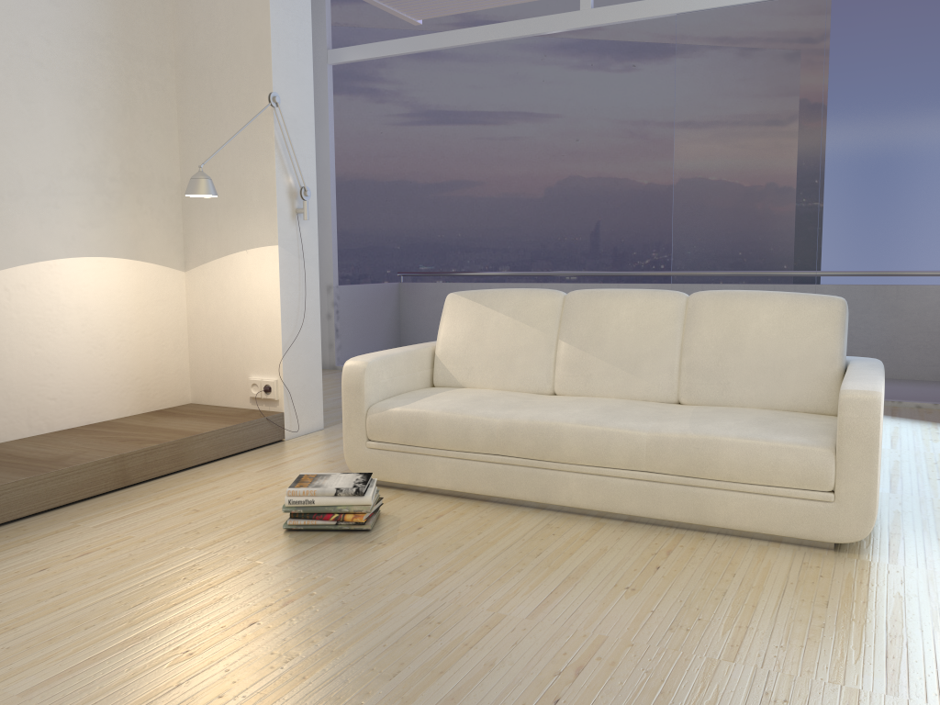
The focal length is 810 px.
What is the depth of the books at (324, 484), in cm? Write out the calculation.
Edges: (289, 485), (369, 485)
Actual size ≈ 30.8 cm
Size in pixels = 369 - 289 = 80 px
Distance = focal length * actual size / size in pixels = 810 * 30.8 / 80 = 311.9 cm
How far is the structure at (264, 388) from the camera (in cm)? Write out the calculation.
Edges: (250, 389), (281, 389)
Actual size ≈ 17.6 cm
Size in pixels = 281 - 250 = 31 px
Distance = focal length * actual size / size in pixels = 810 * 17.6 / 31 = 459.9 cm
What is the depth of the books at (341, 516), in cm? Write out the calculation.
Edges: (288, 519), (381, 505)
Actual size ≈ 36.3 cm
Size in pixels = sqrt((381 - 288)^2 + (519 - 505)^2) = 94 px
Distance = focal length * actual size / size in pixels = 810 * 36.3 / 94 = 312.8 cm
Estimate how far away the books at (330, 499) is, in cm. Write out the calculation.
Edges: (285, 504), (376, 485)
Actual size ≈ 35.9 cm
Size in pixels = sqrt((376 - 285)^2 + (504 - 485)^2) = 93 px
Distance = focal length * actual size / size in pixels = 810 * 35.9 / 93 = 312.7 cm
